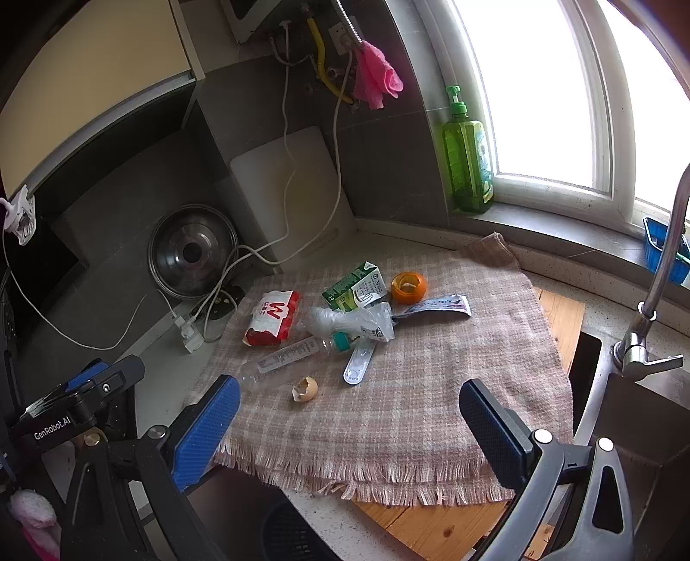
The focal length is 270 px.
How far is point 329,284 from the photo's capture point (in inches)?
24.65

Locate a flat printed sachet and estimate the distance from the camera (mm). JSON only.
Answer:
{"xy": [435, 305], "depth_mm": 421}

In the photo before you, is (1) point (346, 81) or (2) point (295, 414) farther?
(1) point (346, 81)

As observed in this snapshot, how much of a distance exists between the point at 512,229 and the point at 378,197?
0.370 m

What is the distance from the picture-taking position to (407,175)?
0.573 m

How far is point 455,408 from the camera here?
0.295 metres

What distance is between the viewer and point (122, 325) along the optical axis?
0.638 m

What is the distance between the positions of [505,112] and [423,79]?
201 millimetres

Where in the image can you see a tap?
(660,276)

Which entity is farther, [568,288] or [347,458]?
[568,288]

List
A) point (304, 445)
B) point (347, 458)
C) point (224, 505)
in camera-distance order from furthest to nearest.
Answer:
point (224, 505) → point (304, 445) → point (347, 458)

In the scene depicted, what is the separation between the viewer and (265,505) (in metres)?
0.493

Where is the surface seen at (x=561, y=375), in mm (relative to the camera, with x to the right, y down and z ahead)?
(284, 102, 258)

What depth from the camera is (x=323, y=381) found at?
0.414 meters

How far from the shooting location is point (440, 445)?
0.263 metres

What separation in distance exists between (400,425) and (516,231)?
17.05 inches

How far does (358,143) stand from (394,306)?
1.416 feet

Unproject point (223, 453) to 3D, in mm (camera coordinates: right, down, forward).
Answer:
(-209, 260, 358)

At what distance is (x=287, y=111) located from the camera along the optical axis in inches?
22.32
